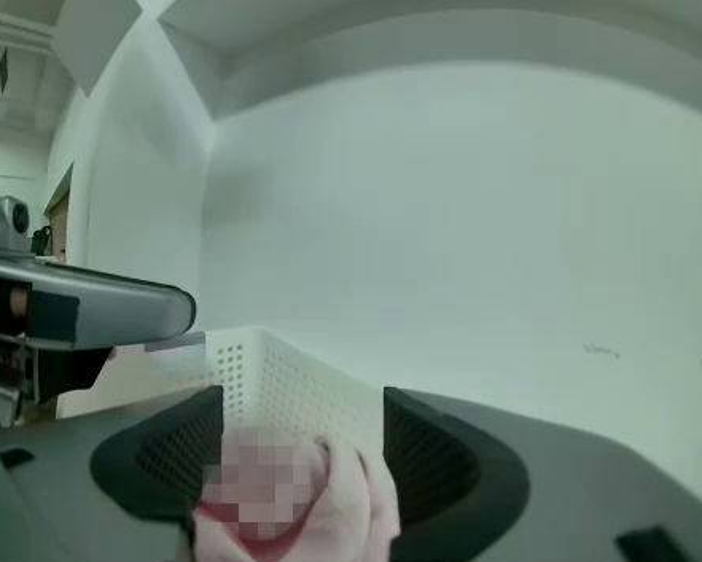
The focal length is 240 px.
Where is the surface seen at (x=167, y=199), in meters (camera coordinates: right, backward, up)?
(-0.307, -0.323, 0.142)

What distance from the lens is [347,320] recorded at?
1.022 ft

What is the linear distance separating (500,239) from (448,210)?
65 millimetres

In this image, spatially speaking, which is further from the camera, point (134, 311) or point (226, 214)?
point (226, 214)

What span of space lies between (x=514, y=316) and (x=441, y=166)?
184 millimetres

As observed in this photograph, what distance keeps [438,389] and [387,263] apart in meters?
0.163

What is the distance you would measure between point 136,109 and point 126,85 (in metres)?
0.043

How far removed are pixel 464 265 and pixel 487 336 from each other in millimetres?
83

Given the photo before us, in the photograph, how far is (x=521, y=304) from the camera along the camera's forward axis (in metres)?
0.243

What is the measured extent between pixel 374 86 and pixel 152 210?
0.392 m

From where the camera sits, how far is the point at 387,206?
290 mm

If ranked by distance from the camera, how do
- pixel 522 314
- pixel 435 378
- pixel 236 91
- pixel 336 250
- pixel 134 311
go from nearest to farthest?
pixel 134 311
pixel 522 314
pixel 435 378
pixel 336 250
pixel 236 91

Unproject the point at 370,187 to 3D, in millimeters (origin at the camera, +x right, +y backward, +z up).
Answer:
(26, -296, 118)

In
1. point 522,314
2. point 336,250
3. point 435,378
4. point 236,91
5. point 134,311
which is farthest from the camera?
point 236,91

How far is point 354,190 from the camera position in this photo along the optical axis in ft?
0.995

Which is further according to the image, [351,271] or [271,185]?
[271,185]

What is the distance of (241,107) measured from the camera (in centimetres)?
36.5

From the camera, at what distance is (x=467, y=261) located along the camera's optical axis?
263 mm

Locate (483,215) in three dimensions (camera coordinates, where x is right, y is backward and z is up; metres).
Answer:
(0.147, -0.253, 0.070)

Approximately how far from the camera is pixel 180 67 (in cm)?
26.9

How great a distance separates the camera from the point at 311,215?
329 mm

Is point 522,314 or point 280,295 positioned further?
point 280,295

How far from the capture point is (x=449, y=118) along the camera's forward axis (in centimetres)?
25.5
